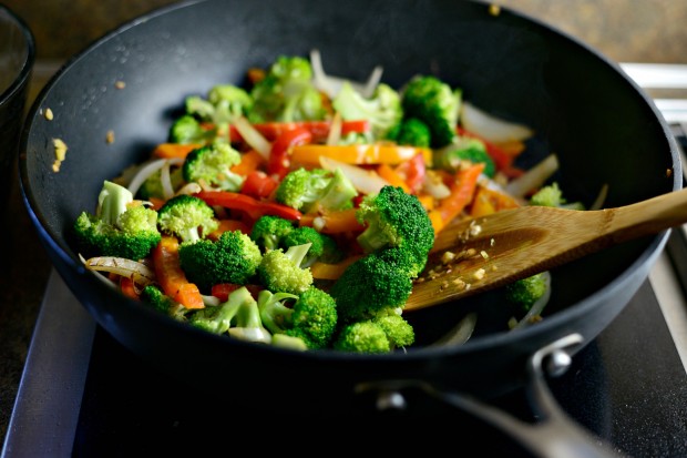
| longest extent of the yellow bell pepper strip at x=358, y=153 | 2.7 inches. |
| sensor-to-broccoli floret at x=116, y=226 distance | 18.7 inches. |
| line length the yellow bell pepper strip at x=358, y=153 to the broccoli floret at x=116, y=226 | 4.9 inches. |
